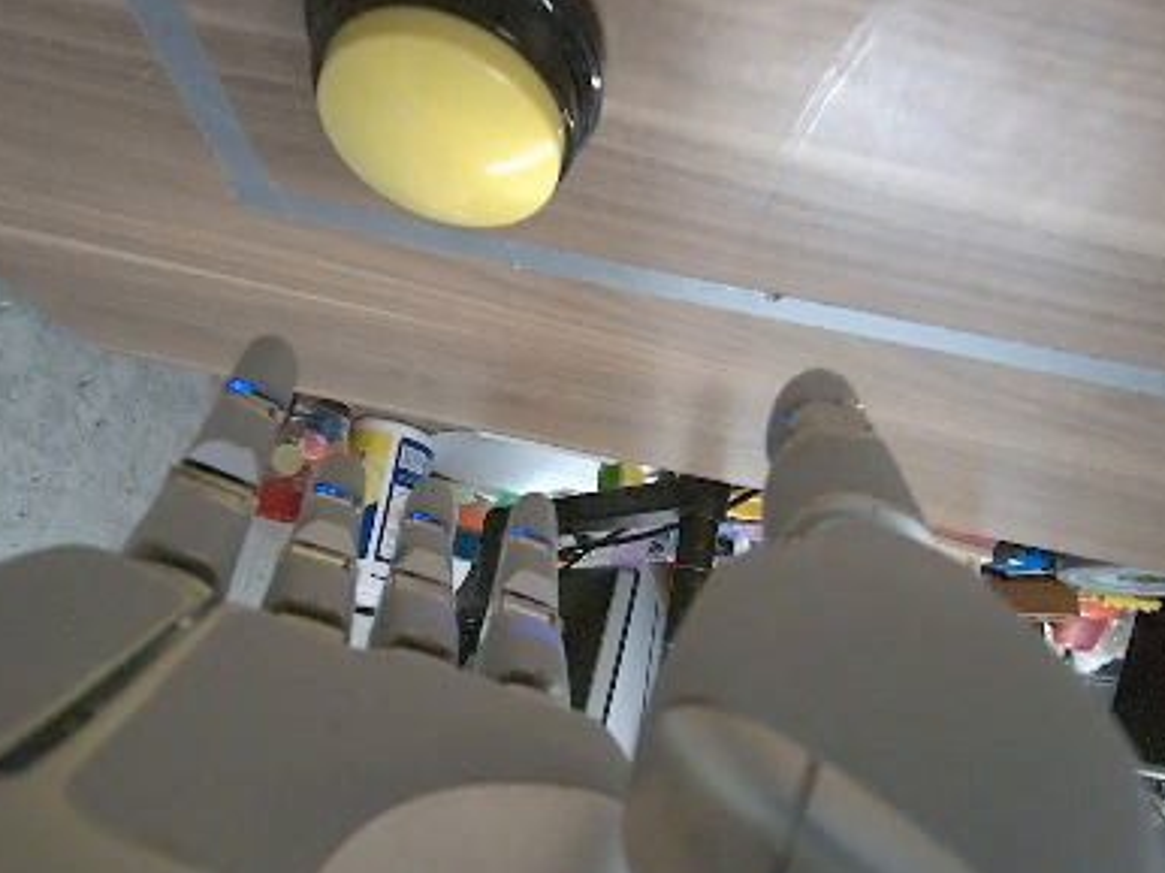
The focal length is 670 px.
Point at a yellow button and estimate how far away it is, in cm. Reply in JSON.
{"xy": [433, 101], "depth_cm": 17.6}
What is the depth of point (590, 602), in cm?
73.1
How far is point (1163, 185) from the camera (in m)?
0.199
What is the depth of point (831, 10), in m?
0.170
